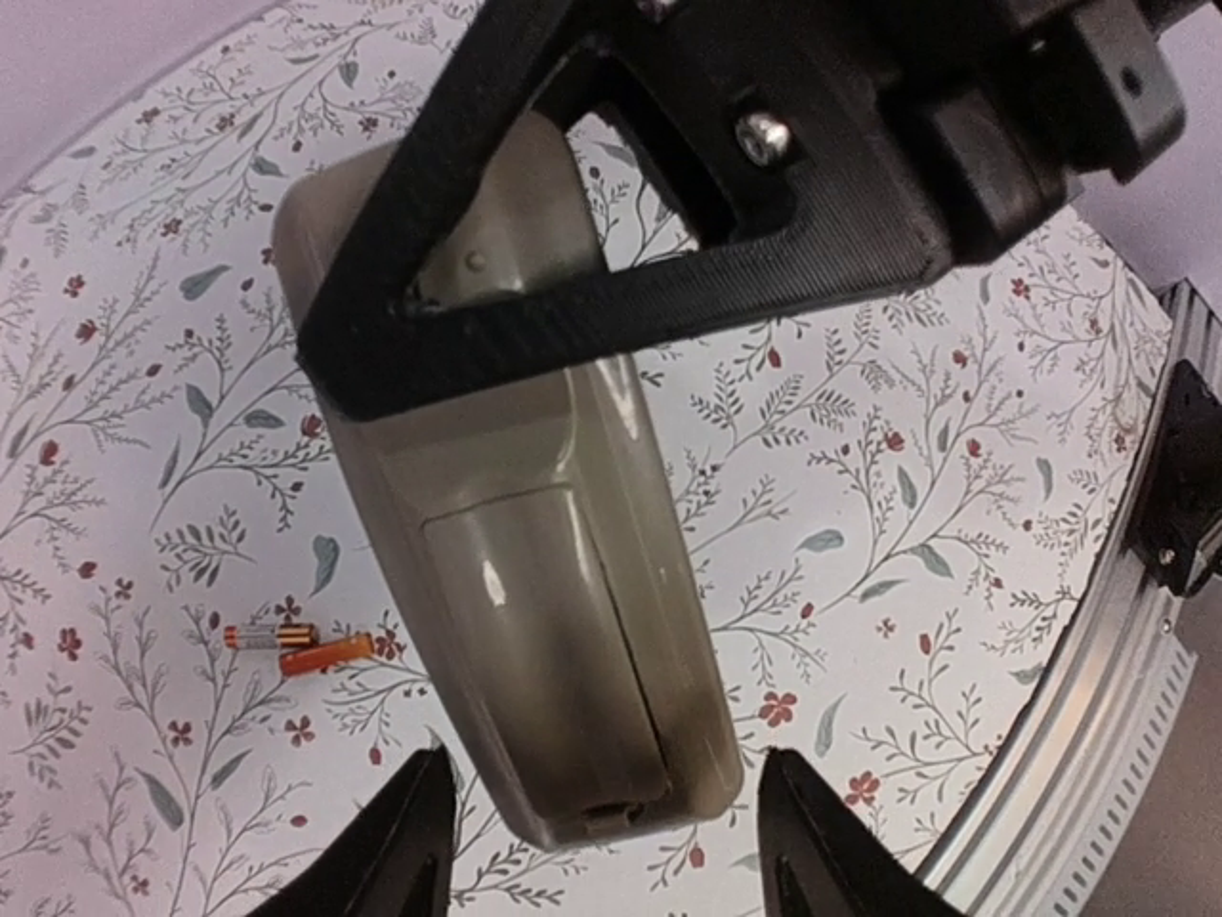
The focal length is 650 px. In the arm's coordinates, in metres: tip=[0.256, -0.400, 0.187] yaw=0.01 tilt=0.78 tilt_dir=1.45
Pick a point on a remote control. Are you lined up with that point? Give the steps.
Remote control: pixel (526, 554)
Spot straight below the gripper: (602, 780)
Offset right in the image ≈ -0.014 m
Offset up in the image ≈ 0.034 m
Image right, in the arm's axes = (cos(yaw), sin(yaw)) = (cos(0.01), sin(0.01)) = (1.000, 0.010)
Image up, in the arm's axes = (-sin(yaw), cos(yaw)) = (-0.010, 1.000)
Move = offset right · image right + offset up · image up = -0.014 · (1.000, 0.010) + 0.034 · (-0.010, 1.000) = (-0.014, 0.034) m
Goal = tip + move = (0.256, -0.400) + (-0.014, 0.034) = (0.242, -0.366) m
Distance to move = √((-0.014)² + 0.034²) = 0.037 m
Lined up (within 0.02 m)? 0.037 ≥ 0.02, so no
